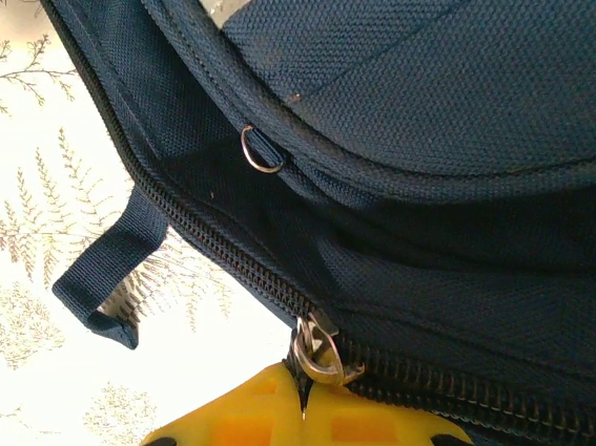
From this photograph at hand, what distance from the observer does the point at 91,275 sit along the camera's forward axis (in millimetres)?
174

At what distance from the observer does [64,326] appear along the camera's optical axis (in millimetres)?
211

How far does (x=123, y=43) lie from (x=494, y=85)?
0.093 metres

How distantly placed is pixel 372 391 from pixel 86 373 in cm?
18.9

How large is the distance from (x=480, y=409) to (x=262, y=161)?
7.4cm

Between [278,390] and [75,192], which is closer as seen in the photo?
[278,390]

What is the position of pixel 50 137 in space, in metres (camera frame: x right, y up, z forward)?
(-0.117, 0.040, 0.194)

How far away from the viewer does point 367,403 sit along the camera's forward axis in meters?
0.072

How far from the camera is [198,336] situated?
0.586ft

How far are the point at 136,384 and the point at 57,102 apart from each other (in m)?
0.139

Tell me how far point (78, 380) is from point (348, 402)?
0.643 ft

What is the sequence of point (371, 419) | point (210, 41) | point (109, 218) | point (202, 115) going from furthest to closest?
point (109, 218), point (202, 115), point (210, 41), point (371, 419)

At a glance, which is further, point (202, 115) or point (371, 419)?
point (202, 115)

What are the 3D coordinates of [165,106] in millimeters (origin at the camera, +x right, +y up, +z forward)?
(-35, 31, 110)

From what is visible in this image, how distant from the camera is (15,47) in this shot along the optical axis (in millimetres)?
193

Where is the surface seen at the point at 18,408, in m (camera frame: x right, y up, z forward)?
(-0.166, -0.111, 0.238)

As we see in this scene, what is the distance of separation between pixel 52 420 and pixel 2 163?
14.5cm

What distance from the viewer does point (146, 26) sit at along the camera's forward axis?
0.108 meters

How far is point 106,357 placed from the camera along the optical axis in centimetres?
20.3

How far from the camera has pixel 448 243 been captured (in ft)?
0.330

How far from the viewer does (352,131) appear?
89 mm

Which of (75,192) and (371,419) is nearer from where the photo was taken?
(371,419)

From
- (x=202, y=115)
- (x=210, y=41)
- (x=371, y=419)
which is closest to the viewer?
(x=371, y=419)
